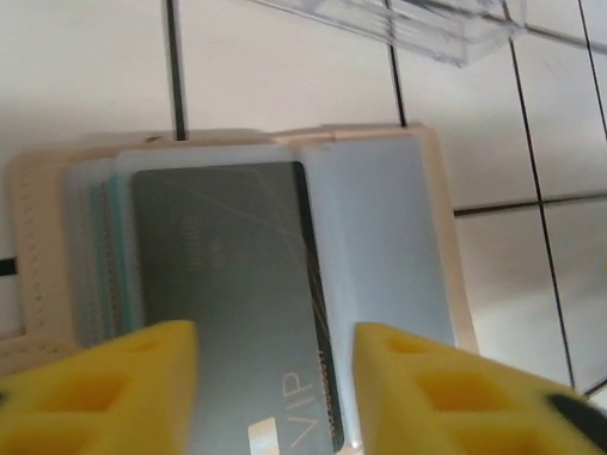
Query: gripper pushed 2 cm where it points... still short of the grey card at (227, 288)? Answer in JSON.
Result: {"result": true}
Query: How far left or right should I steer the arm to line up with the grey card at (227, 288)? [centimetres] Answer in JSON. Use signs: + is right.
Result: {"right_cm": -1.2}
